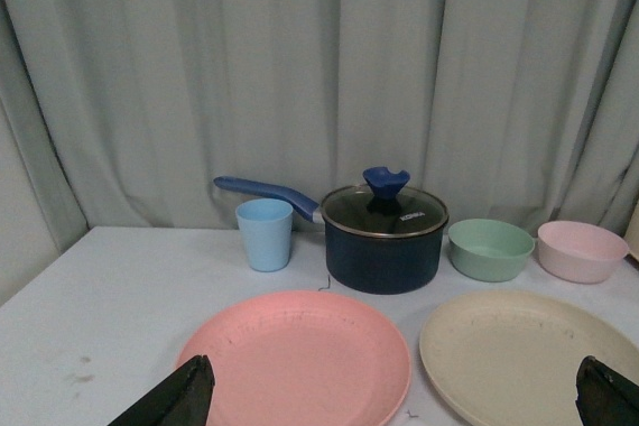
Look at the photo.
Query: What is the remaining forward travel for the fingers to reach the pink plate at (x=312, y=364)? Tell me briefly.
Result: Still 27.1 cm.
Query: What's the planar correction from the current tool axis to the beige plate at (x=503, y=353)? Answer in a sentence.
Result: Go 16.2 cm right and 25.3 cm down.
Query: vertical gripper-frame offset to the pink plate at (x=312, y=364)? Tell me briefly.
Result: Should be 25.0 cm down.
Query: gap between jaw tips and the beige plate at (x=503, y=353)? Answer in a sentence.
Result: I estimate 41.8 cm.
